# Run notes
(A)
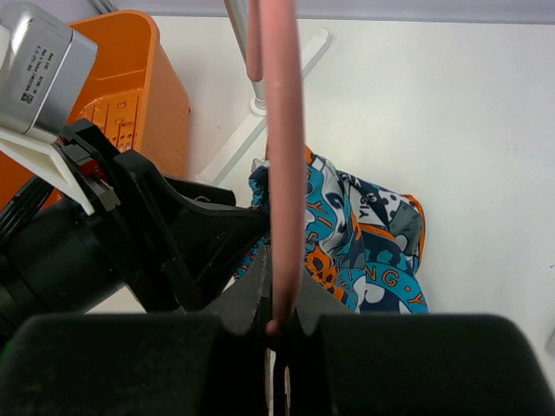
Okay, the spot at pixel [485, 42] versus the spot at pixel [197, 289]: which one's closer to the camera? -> the spot at pixel [197, 289]
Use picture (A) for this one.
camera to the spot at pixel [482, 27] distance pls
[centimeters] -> approximately 57.7 cm
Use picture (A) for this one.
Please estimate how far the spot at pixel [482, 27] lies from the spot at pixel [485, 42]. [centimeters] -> approximately 3.4 cm
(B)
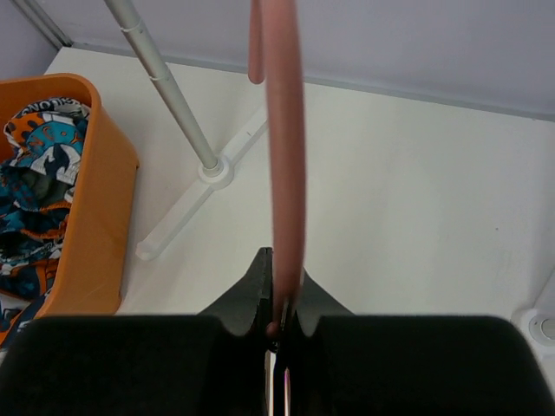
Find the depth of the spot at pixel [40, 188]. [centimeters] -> approximately 46.6 cm
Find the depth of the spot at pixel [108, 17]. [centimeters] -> approximately 68.2 cm
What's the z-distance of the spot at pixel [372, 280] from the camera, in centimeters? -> approximately 50.1 cm
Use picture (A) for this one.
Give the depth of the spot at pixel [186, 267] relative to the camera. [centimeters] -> approximately 18.7 cm
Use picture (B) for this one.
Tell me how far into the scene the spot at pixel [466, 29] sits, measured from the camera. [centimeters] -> approximately 48.7 cm
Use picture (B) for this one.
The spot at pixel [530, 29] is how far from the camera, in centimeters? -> approximately 46.2 cm
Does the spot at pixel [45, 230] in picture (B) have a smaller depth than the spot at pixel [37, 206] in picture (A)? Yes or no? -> no
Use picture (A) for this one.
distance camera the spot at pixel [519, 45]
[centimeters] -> approximately 54.7 cm
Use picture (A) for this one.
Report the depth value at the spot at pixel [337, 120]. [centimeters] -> approximately 56.2 cm
